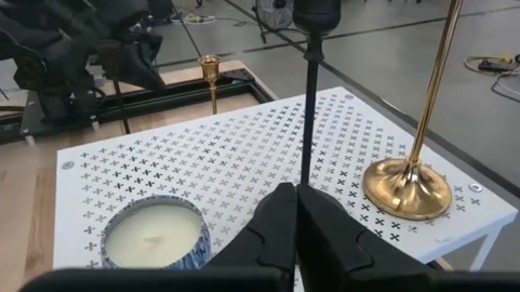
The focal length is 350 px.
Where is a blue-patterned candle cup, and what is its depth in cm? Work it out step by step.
Location: (155, 238)
Endpoints: (103, 232), (208, 232)
Span in the image = 208 - 103 = 105 px
True span ≈ 6.0 cm
Depth = focal length × true span / span in the image = 350 × 6.0 / 105 = 20.0 cm
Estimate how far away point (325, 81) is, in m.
2.589
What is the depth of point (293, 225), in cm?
7.6
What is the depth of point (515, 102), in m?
2.381
